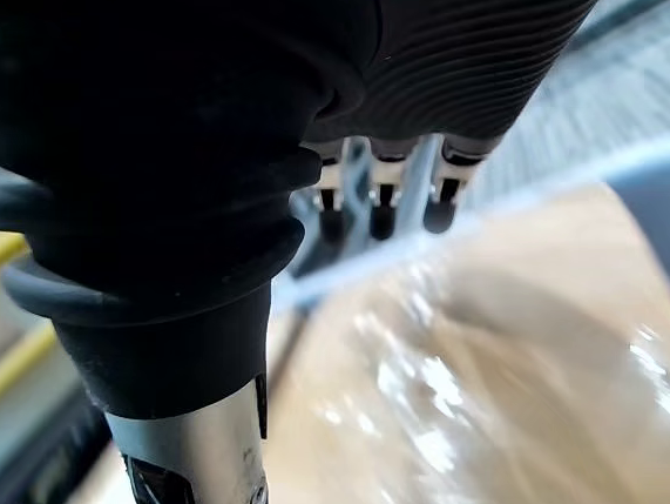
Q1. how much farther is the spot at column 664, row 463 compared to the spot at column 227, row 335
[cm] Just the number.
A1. 2.3

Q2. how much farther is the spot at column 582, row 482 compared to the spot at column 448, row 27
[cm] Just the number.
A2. 3.1

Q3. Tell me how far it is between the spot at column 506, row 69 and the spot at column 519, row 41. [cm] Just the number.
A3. 0.7

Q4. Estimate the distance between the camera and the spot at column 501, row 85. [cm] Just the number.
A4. 7.8

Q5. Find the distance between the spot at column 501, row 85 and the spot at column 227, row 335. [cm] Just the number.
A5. 7.6

